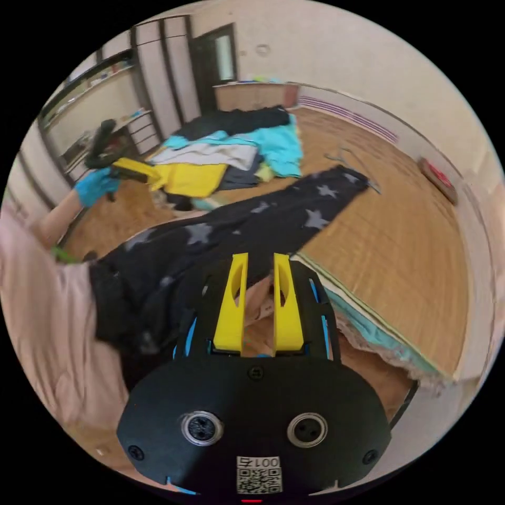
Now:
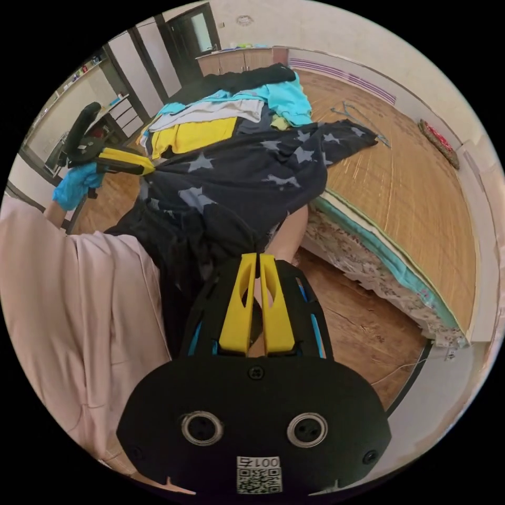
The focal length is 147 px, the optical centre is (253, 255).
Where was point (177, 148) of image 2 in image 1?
[170, 187]
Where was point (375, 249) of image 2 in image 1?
[342, 309]
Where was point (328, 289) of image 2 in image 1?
hidden
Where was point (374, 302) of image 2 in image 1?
[355, 349]
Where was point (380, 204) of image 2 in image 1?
[353, 263]
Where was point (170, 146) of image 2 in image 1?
[163, 185]
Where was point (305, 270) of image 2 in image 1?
hidden
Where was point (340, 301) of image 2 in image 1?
hidden
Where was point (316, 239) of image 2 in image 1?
hidden
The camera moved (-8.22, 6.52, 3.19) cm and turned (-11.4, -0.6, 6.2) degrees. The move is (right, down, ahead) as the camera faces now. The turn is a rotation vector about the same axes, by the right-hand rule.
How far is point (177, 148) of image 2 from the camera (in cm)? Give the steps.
Match in image 1: (170, 187)
Lens distortion: too large to triangulate
Estimated depth: about 41.3 cm
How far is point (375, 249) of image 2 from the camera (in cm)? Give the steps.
Match in image 1: (342, 309)
Lens distortion: too large to triangulate
Estimated depth: about 31.9 cm
